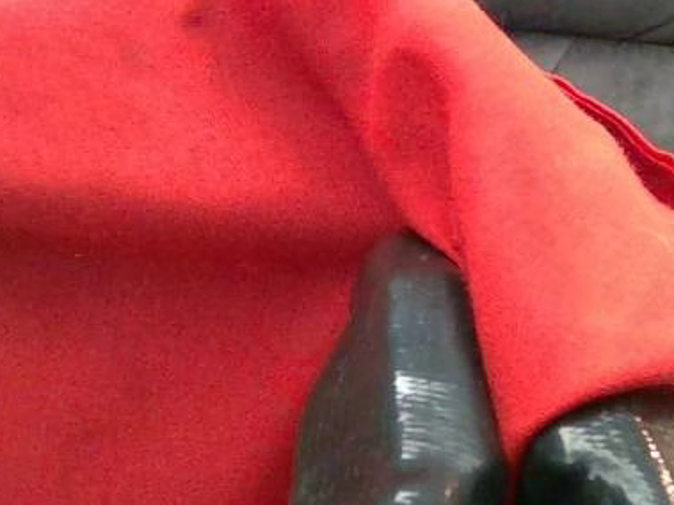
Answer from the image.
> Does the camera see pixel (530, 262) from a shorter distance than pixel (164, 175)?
Yes.
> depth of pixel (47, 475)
3.8 in.
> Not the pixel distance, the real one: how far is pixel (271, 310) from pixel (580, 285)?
1.8 in.
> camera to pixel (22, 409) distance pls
3.9 in.
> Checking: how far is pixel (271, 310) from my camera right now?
3.7 in.
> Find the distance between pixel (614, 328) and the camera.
2.2 in.
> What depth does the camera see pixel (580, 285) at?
2.3 in.
